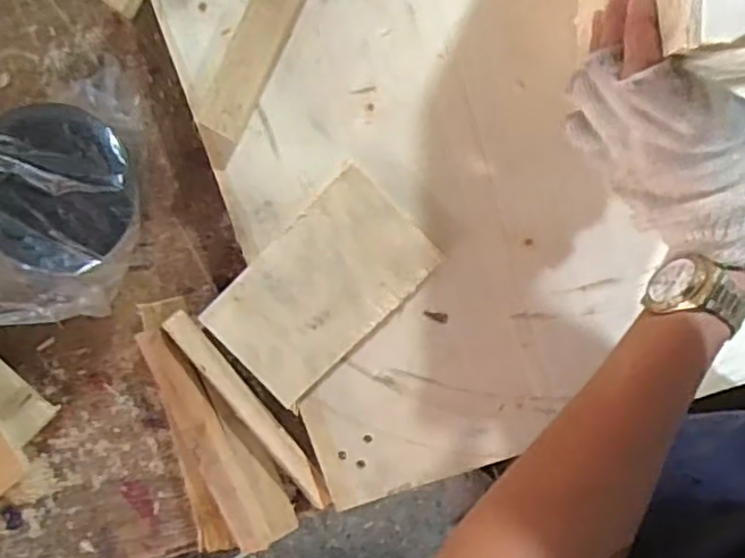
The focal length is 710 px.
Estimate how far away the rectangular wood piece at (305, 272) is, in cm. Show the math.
Endpoints: (243, 366), (400, 209)
Physical size ≈ 15.8 cm
Size in the image = √((400 − 243)² + (366 − 209)²) = 222 px
Distance from the camera = focal length × physical size ÷ size in the image = 710 × 15.8 ÷ 222 = 50.5 cm
